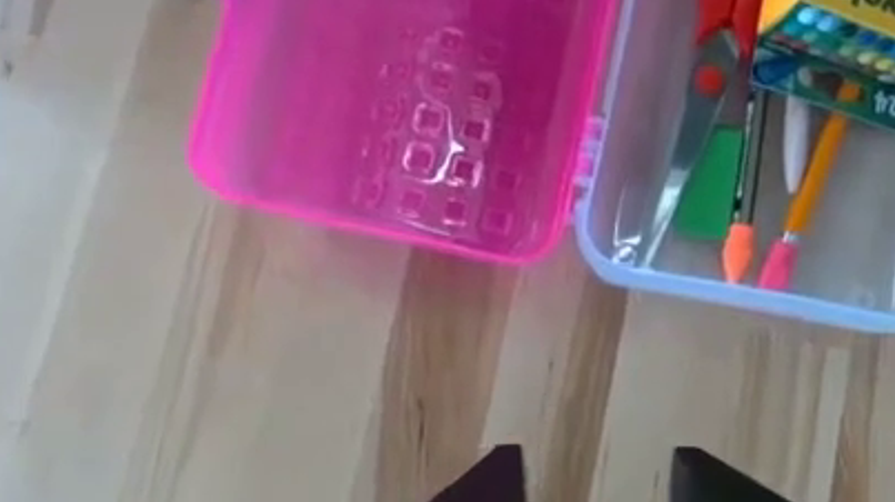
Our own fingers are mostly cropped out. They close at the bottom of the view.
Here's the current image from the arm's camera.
left or right for the green eraser
(A) right
(B) left
=> A
What's the distance between the gripper's fingertips and the orange pencil at (778, 265)?
(A) 189 mm
(B) 91 mm
=> A
in gripper-cam coordinates, is the green eraser an up move or a down move?
(A) down
(B) up
=> B
Advance the TCP 500 mm along its approach direction: would it remain short of the green eraser?
(A) No
(B) Yes
=> A
